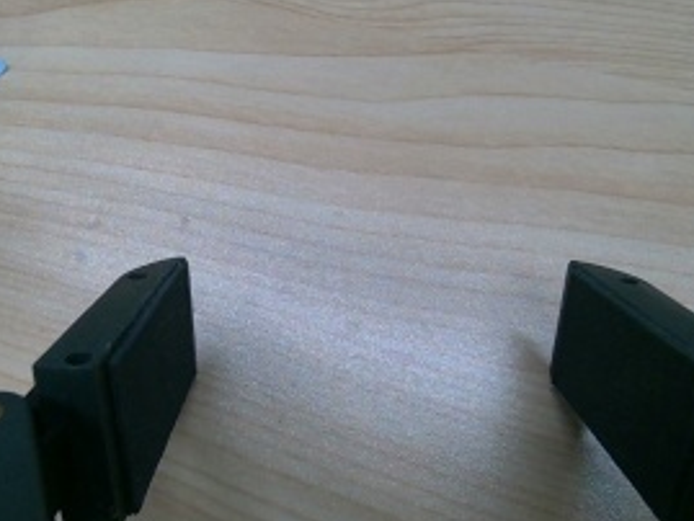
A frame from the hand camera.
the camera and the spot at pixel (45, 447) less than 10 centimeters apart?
yes
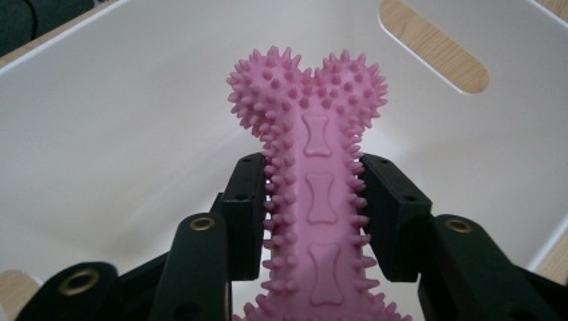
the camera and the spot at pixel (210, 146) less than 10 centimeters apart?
no
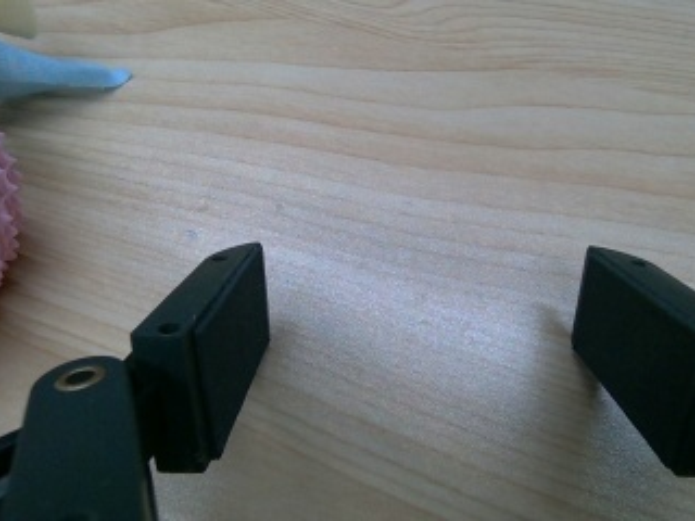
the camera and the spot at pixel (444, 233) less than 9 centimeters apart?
no
